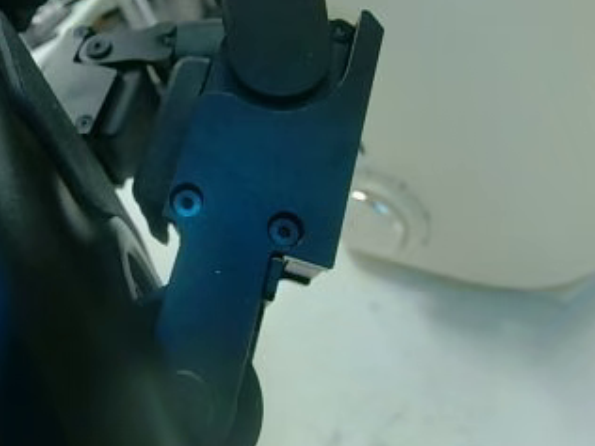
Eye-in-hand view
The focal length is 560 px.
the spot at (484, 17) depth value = 8.2 inches.
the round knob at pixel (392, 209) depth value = 11.1 inches.
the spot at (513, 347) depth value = 10.9 inches.
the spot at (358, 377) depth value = 11.4 inches.
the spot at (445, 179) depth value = 10.1 inches.
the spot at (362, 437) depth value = 10.4 inches.
